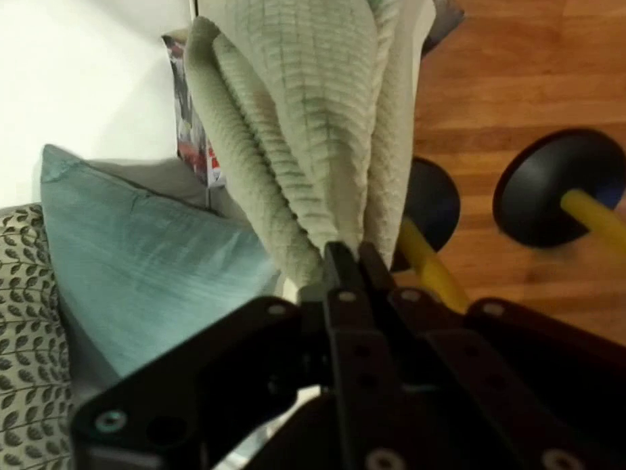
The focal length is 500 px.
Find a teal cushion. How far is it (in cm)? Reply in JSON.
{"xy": [161, 265], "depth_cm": 57.1}
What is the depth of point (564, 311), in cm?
159.9
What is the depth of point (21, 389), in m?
0.568
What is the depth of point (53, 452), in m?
0.077
